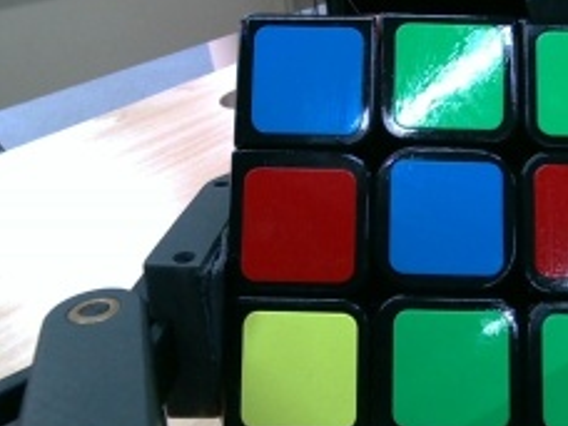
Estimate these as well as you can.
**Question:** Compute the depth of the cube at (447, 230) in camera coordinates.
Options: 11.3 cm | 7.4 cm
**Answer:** 7.4 cm

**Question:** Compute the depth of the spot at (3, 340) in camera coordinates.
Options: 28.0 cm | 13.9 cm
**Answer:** 28.0 cm

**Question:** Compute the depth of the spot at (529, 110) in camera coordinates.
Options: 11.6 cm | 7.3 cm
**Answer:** 7.3 cm

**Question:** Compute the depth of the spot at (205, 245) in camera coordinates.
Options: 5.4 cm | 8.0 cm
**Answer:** 8.0 cm

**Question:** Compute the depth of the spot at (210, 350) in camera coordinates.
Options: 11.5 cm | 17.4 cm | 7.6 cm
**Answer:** 7.6 cm

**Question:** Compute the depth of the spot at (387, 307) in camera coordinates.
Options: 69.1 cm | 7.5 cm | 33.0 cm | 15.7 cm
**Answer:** 7.5 cm

